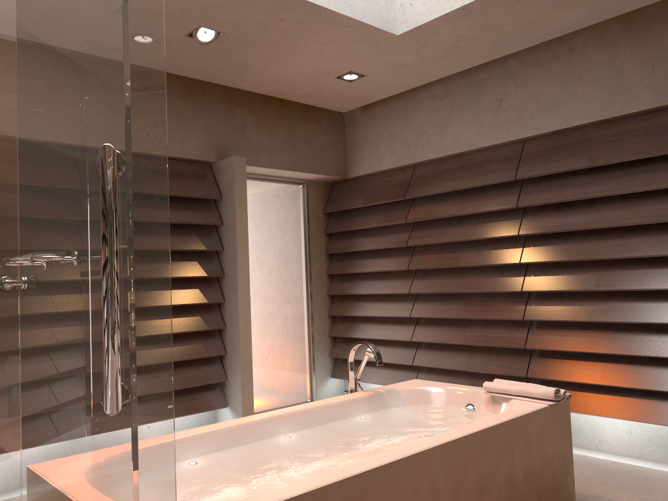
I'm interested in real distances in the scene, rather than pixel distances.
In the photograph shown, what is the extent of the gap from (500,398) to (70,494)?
224cm

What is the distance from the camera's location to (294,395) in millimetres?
5036

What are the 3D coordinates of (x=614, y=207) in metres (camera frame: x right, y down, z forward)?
(1.69, -0.26, 3.49)

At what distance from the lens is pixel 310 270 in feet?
17.1

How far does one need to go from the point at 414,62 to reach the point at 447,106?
2.24 ft

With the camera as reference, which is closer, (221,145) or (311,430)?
(311,430)

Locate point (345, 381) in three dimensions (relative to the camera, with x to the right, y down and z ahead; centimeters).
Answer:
(11, 122, 539)

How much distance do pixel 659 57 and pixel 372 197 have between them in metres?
2.34

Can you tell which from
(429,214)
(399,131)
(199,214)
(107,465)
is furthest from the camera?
(399,131)

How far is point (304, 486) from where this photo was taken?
63.7 inches

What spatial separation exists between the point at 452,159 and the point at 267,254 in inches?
67.9

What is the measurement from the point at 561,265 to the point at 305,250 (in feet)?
7.47

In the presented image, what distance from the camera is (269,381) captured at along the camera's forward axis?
16.0 ft

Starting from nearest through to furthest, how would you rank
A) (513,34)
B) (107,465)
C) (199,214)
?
(107,465), (513,34), (199,214)

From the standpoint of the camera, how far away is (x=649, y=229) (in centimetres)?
337

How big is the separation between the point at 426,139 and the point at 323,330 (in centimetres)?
193

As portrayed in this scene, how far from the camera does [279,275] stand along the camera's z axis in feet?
16.4

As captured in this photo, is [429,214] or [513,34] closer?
[513,34]

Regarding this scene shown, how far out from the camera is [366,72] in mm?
3981

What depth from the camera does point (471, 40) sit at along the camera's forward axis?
138 inches

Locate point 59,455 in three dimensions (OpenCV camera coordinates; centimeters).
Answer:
(-42, 31, 88)

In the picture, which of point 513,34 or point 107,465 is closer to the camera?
point 107,465

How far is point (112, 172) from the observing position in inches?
33.5
